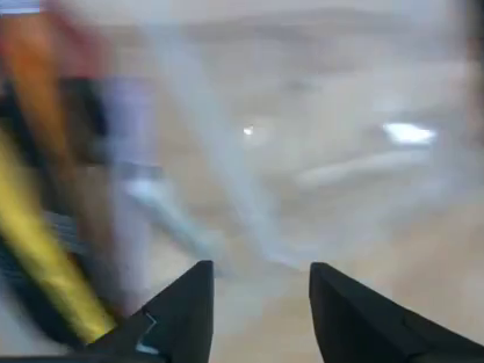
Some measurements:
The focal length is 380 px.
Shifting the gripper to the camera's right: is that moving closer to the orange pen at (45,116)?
no
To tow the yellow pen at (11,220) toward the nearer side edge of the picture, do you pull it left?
yes
